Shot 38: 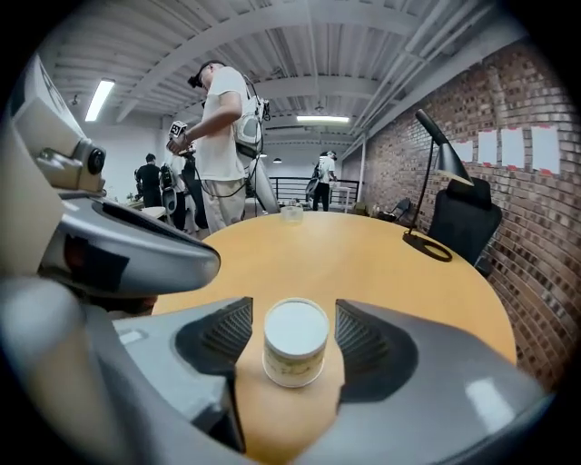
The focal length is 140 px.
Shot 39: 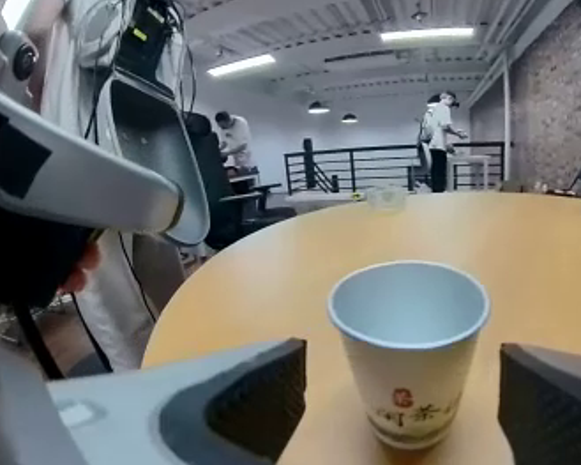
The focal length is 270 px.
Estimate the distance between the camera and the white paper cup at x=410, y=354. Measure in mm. 89 millimeters
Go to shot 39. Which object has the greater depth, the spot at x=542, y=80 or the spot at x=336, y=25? the spot at x=336, y=25
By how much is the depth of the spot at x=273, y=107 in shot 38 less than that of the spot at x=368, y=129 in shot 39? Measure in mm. 1910 millimeters
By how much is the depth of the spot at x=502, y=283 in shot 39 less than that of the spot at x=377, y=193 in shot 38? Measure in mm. 2758 millimeters
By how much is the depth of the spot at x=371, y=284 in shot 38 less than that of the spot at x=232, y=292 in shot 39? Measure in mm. 107 millimeters
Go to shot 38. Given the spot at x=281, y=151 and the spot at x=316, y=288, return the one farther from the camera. the spot at x=281, y=151
